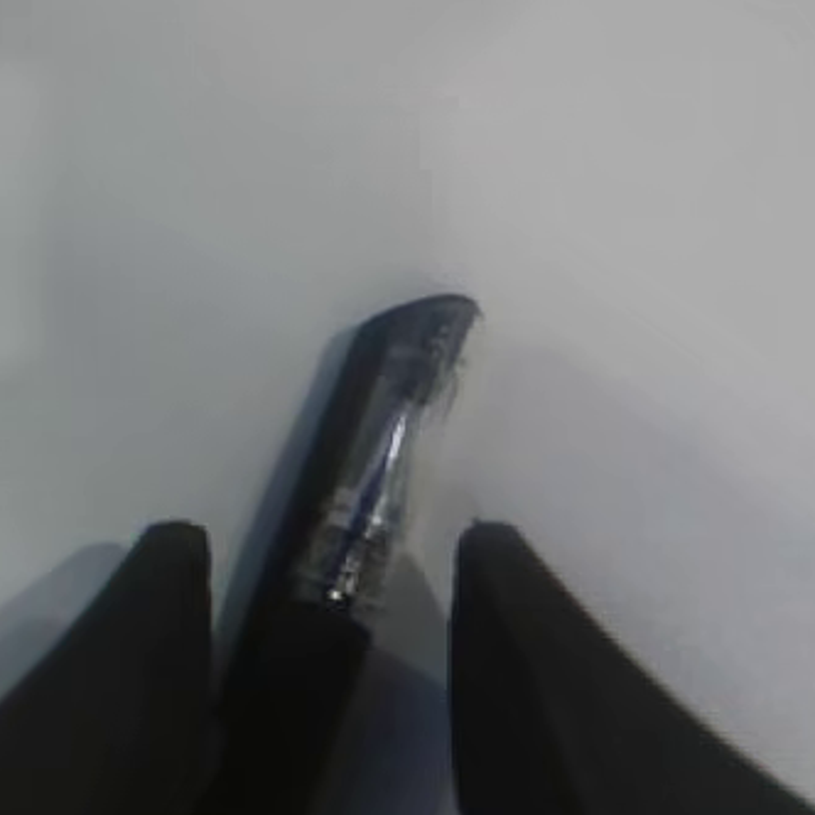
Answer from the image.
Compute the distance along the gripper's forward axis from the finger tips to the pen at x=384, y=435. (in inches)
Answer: ~0.5 in
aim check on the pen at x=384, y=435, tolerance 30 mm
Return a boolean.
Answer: true
